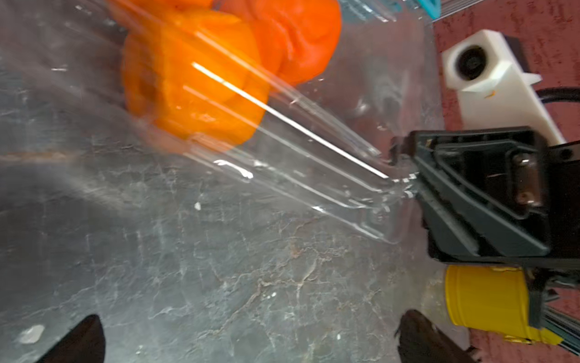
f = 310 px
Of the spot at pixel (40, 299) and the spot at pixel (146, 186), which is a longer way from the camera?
spot at pixel (146, 186)
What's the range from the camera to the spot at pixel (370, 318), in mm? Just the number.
363
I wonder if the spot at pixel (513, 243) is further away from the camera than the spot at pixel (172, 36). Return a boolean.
True
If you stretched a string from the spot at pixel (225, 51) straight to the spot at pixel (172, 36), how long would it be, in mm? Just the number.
23
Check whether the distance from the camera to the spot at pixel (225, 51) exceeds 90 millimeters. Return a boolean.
True
